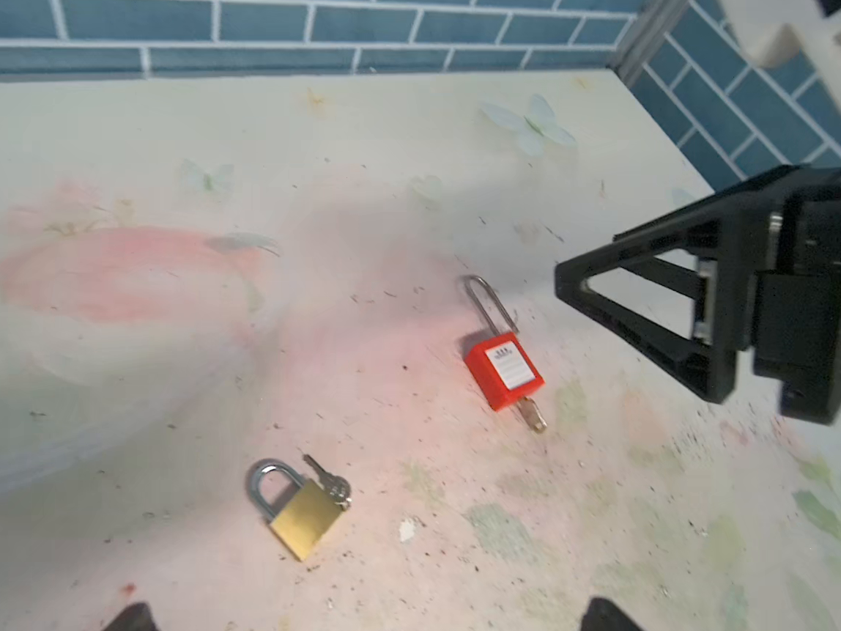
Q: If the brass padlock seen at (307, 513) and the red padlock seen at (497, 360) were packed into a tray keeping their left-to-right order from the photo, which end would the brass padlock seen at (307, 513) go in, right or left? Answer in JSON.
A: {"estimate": "left"}
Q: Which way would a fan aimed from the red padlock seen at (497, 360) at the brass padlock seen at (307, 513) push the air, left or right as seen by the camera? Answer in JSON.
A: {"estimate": "left"}
